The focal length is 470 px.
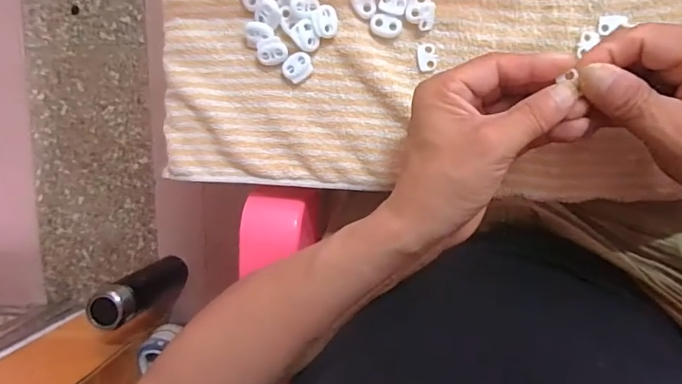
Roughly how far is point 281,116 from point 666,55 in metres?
0.240

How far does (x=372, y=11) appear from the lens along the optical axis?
327 millimetres

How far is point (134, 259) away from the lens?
0.922 meters

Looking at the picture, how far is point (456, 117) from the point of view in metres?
0.266

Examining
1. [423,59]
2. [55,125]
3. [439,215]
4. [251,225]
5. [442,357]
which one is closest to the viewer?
[439,215]

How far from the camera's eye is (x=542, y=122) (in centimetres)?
26.0

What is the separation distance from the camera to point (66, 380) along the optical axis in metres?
0.678

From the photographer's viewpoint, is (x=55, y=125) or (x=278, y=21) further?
(x=55, y=125)

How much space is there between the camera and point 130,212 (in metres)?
0.906

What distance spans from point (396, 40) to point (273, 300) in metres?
0.201

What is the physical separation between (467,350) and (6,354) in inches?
29.31

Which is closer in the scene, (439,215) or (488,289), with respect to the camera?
(439,215)

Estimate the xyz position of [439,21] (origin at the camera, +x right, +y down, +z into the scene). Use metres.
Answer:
(0.069, -0.120, 0.328)

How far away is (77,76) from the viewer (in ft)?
2.945

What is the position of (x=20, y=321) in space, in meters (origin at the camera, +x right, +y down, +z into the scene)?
(-0.570, 0.231, 0.829)

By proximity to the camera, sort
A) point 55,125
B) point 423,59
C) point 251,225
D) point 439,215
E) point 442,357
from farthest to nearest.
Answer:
1. point 55,125
2. point 251,225
3. point 423,59
4. point 442,357
5. point 439,215

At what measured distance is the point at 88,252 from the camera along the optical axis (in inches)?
36.54

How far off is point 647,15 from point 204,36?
312 millimetres

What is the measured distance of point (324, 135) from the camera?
13.63 inches

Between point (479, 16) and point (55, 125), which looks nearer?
point (479, 16)

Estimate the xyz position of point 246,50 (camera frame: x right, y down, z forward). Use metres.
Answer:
(-0.070, -0.105, 0.345)

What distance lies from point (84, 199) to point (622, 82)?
3.050 feet

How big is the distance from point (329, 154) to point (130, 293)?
0.513m
